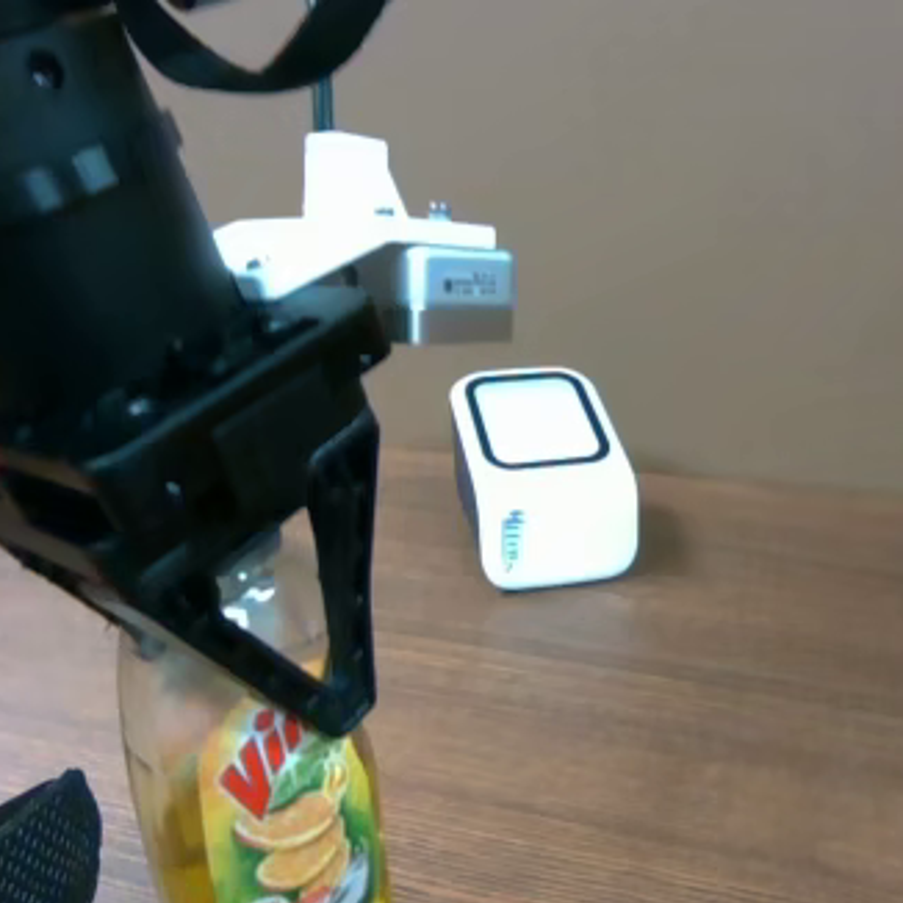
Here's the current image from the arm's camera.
- Straight-line distance, gripper fingertips to the bottle at (253, 788) in inches? Reply in plain English.
- Straight-line range from the fingertips to the bottle at (253, 788): 5 inches.
